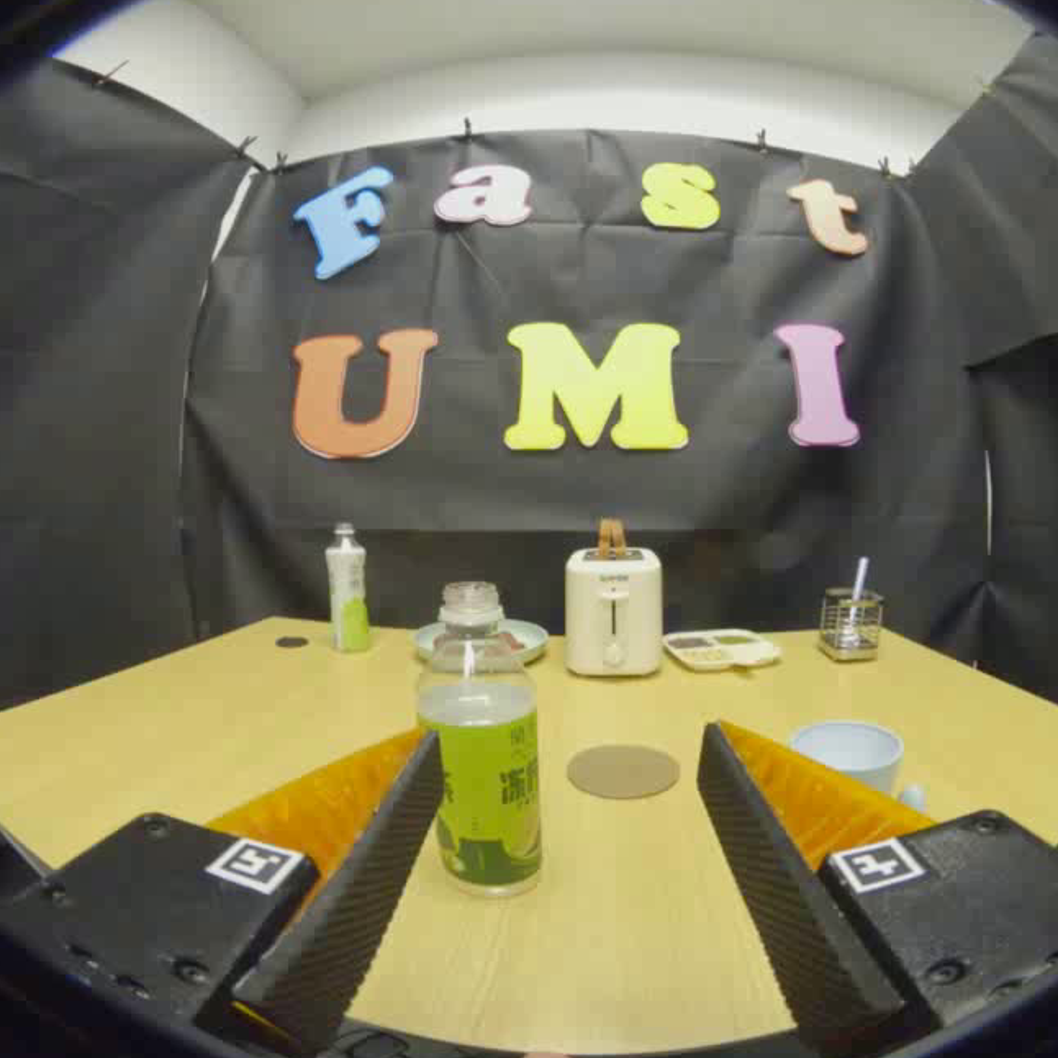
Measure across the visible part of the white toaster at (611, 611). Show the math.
Actual size ~ 12.3 cm
Endpoints: (565, 611), (662, 611)
Apparent size = 662 - 565 = 97 px
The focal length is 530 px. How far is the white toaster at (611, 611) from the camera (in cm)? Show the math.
Depth = focal length * actual size / apparent size = 530 * 12.3 / 97 = 67.2 cm
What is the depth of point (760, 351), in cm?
90.4
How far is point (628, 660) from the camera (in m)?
0.65
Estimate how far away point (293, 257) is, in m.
0.87
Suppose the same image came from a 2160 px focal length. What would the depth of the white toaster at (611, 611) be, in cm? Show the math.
Depth = focal length * actual size / apparent size = 2160 * 12.3 / 97 = 273.9 cm
